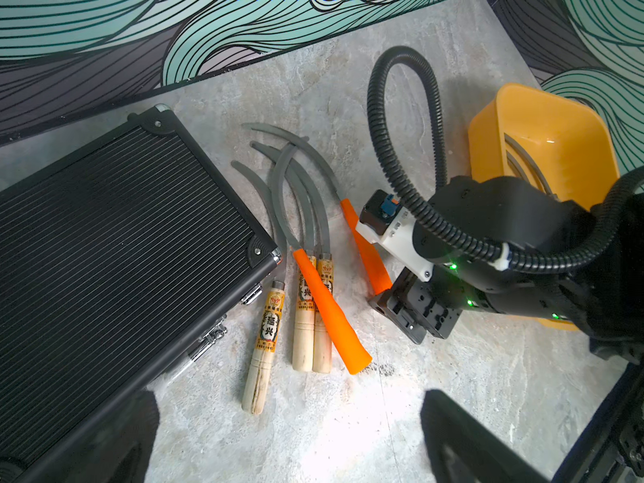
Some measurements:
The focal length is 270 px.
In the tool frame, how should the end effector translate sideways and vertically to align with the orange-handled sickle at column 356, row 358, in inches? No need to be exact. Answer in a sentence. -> To line the gripper up with the orange-handled sickle at column 356, row 358 in its own frame, it should move 3 inches right and 6 inches down.
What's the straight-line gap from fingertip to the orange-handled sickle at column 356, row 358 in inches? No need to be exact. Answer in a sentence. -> The fingertips are 9 inches from the orange-handled sickle at column 356, row 358.
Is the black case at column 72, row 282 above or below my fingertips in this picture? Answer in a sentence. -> In the picture, the black case at column 72, row 282 is above the fingertips.
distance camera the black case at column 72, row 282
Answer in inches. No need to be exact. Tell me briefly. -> Estimated at 9 inches.
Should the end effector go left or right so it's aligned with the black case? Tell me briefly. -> Going by the photo, left.
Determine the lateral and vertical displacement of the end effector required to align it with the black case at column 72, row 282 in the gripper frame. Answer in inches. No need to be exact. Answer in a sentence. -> In the end effector's frame, pointing the fingers straight at the black case at column 72, row 282 calls for a shift of 7 inches left and 2 inches down.
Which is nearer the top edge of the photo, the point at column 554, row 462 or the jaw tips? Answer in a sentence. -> The jaw tips are nearer the top of the photo than the point at column 554, row 462.
